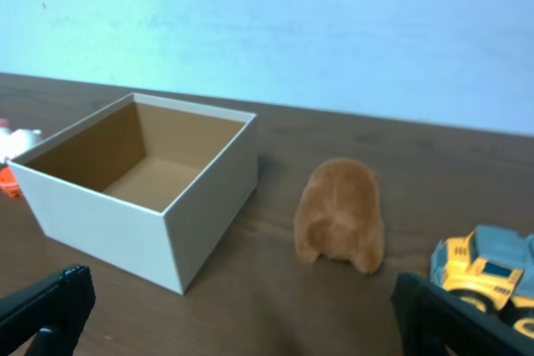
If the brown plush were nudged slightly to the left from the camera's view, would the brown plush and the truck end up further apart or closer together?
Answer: further apart
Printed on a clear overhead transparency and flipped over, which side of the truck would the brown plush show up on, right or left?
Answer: right
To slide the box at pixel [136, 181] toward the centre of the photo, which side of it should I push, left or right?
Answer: left
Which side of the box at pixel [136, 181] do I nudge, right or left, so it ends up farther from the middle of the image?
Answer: right
